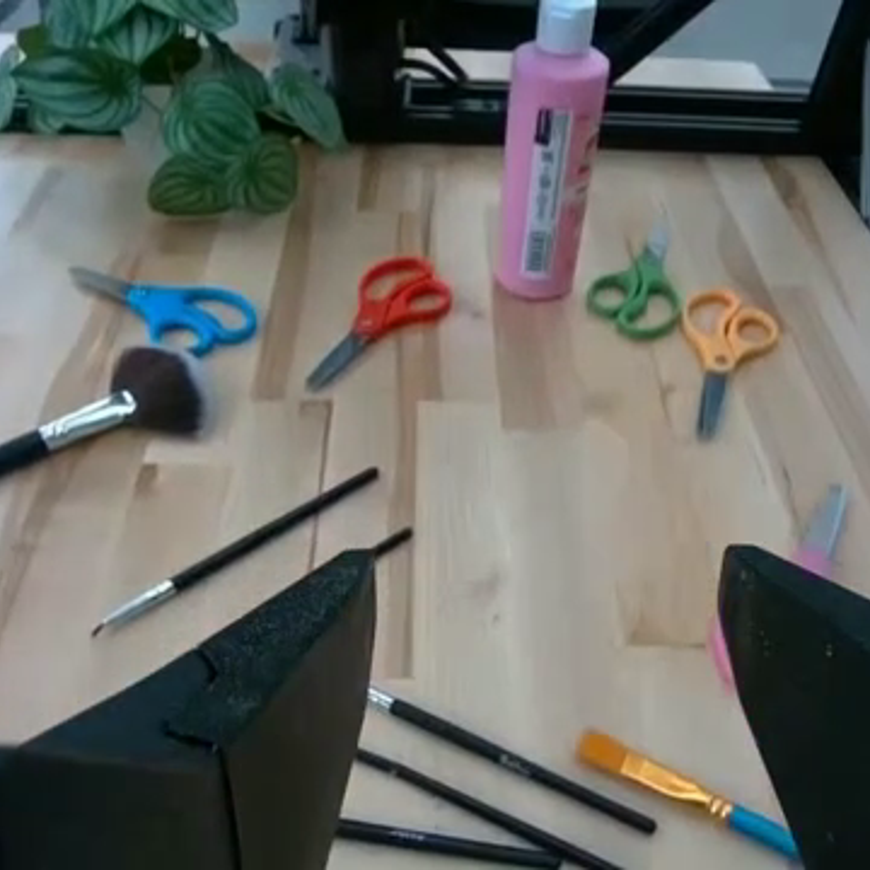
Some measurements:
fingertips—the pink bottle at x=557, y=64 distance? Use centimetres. roughly 34.4 centimetres
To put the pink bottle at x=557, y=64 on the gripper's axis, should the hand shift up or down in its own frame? up
